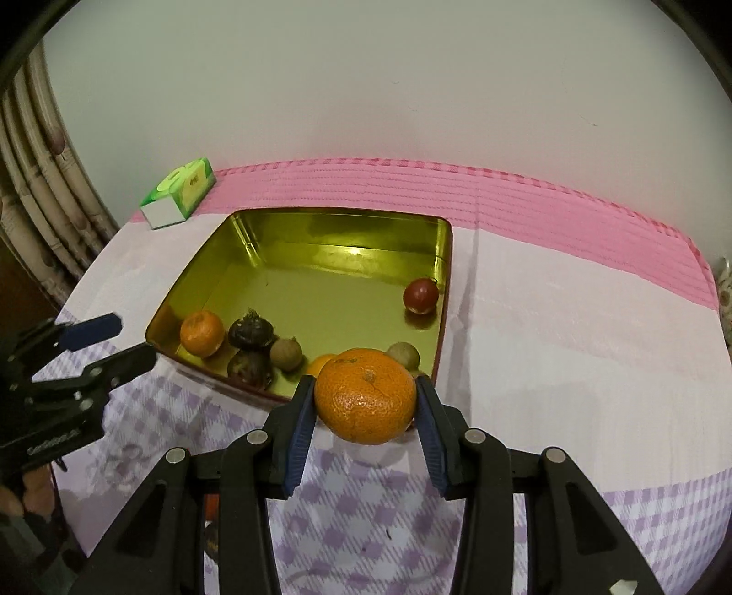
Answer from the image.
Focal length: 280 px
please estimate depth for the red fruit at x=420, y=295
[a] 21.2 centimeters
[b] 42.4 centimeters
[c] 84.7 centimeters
a
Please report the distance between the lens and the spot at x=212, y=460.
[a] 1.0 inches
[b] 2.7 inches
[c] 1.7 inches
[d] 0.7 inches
b
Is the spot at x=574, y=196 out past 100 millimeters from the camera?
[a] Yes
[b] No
a
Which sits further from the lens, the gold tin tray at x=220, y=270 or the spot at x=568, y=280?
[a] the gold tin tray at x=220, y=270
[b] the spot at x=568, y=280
a
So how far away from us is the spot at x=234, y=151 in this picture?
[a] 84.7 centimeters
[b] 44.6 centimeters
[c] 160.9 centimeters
b
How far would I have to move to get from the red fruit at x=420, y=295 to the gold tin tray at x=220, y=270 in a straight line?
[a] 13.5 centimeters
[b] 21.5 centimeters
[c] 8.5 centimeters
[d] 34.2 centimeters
b
